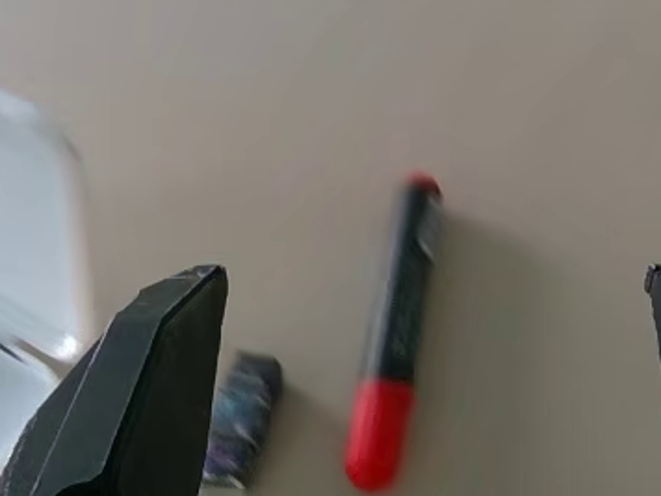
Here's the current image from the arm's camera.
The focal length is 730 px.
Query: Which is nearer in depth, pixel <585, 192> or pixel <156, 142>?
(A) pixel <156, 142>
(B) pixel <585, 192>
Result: (B) pixel <585, 192>
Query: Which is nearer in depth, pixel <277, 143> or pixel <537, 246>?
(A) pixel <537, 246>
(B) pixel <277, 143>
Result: (A) pixel <537, 246>
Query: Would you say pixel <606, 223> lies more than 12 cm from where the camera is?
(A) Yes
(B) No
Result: (A) Yes
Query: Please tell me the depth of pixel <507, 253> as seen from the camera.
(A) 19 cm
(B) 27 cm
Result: (B) 27 cm
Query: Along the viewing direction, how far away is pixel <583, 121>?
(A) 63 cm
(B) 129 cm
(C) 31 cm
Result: (C) 31 cm
